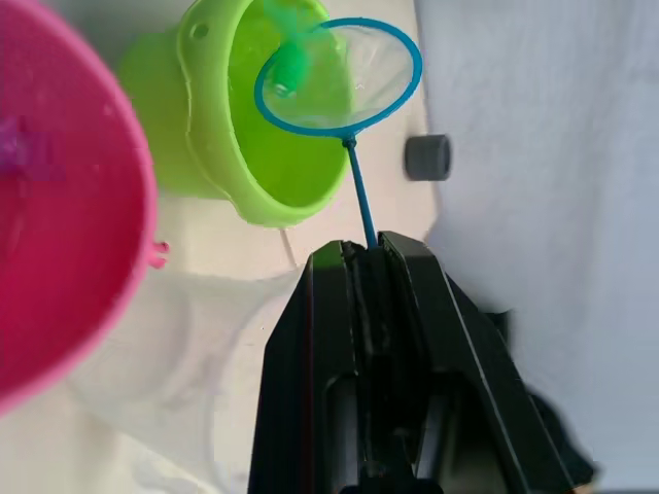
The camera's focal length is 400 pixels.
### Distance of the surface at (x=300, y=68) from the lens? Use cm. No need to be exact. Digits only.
19

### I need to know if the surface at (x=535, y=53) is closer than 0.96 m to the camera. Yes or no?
yes

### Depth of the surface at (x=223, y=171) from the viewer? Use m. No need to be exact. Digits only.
0.17

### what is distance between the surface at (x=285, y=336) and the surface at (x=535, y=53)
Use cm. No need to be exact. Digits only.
60

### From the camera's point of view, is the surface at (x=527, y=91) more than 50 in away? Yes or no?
no

